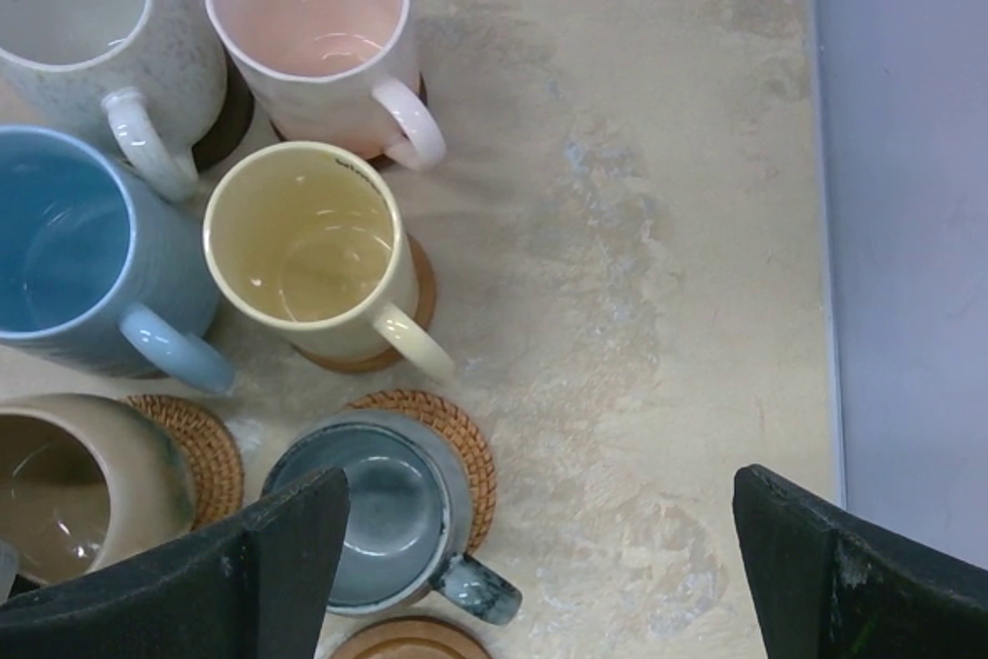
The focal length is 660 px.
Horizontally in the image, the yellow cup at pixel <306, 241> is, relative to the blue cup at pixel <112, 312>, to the right.
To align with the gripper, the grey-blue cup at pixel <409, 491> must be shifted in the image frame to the right.
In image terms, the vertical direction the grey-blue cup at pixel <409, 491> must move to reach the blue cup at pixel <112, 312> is up.
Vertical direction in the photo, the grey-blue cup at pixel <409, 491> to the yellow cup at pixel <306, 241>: up.
